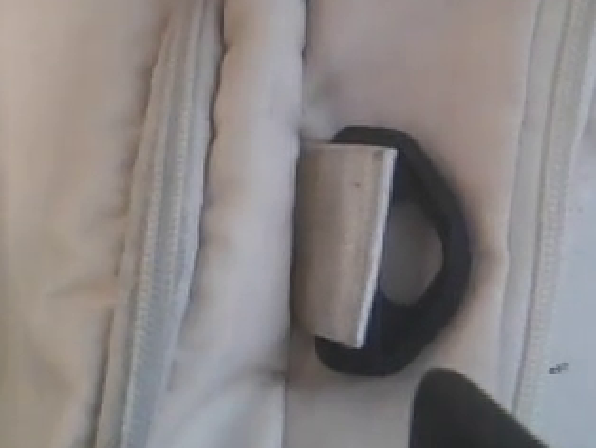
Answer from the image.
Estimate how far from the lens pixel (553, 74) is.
About 17.8 cm.
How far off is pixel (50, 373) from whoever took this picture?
About 17.3 cm.
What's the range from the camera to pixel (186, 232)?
About 17.2 cm.
